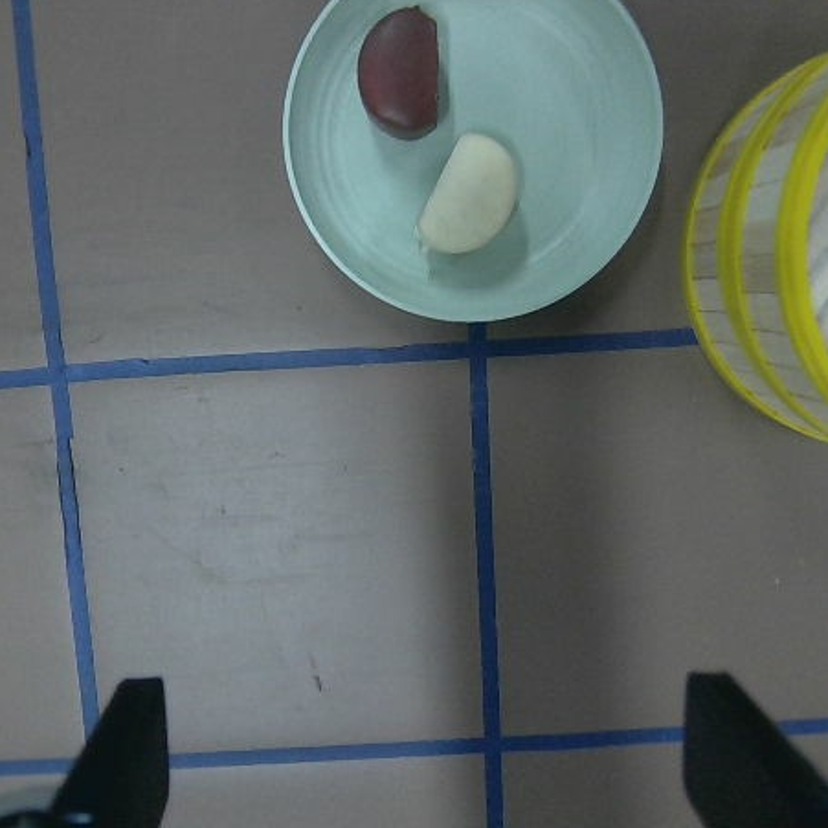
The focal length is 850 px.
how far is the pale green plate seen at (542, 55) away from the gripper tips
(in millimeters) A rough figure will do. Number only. 393
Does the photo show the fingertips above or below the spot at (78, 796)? above
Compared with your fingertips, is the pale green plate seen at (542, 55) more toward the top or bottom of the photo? top
